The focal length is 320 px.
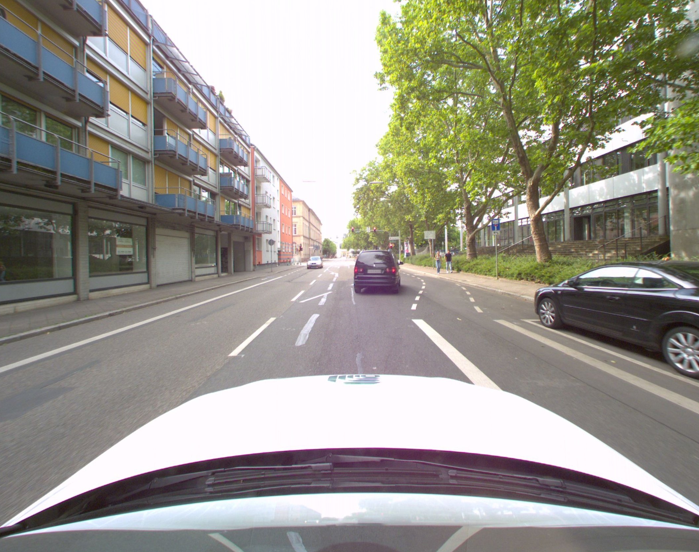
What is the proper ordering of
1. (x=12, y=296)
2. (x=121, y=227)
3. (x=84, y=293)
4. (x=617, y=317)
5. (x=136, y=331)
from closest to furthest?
(x=617, y=317)
(x=136, y=331)
(x=12, y=296)
(x=84, y=293)
(x=121, y=227)

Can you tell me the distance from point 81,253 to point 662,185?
89.0 feet

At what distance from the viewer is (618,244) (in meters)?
17.0

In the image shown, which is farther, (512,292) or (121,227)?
(121,227)

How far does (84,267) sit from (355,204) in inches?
1388

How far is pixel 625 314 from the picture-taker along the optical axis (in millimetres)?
4912

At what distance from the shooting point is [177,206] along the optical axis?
49.6 feet

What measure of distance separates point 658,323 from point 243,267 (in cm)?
3041

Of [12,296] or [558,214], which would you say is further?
[558,214]

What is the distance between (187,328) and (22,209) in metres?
6.78

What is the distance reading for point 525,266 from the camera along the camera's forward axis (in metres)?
15.1

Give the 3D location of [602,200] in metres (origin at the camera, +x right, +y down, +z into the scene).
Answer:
(20.76, -6.18, 25.87)

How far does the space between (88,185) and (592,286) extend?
13229mm

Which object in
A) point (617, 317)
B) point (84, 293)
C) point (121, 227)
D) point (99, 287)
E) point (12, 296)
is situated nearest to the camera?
point (617, 317)

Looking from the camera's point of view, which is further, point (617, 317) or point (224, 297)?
point (224, 297)

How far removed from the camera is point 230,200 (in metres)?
25.4

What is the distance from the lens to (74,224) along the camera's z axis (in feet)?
35.7

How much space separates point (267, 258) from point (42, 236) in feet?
71.7

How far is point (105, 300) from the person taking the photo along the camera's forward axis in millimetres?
11710

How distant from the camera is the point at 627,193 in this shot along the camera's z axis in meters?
23.5

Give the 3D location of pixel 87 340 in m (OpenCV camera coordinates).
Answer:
(-5.23, 1.25, 6.48)

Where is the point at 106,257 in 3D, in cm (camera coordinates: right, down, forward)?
(-1160, -88, 1524)

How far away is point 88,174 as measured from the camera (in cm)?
951
